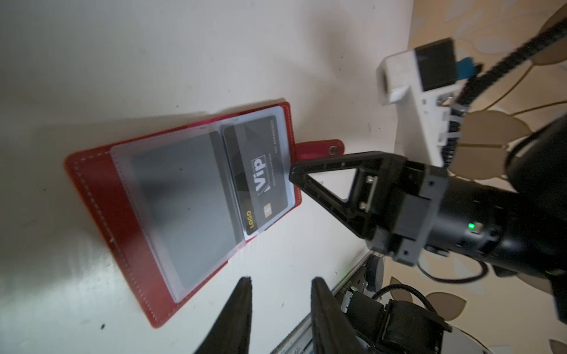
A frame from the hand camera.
Which vertical direction, in this photo, should the gripper move to put distance between itself and the red cover near x=89, y=166?
down

in the frame, does the red cover near x=89, y=166 sit left or right of the black Vip credit card?
left

Can you tell me whether the gripper should move up or down in the image to get closer to the black Vip credit card?
up

The red cover near x=89, y=166 doesn't move, so does the black Vip credit card have to travel farther from the camera or closer to the camera to get to it?
closer

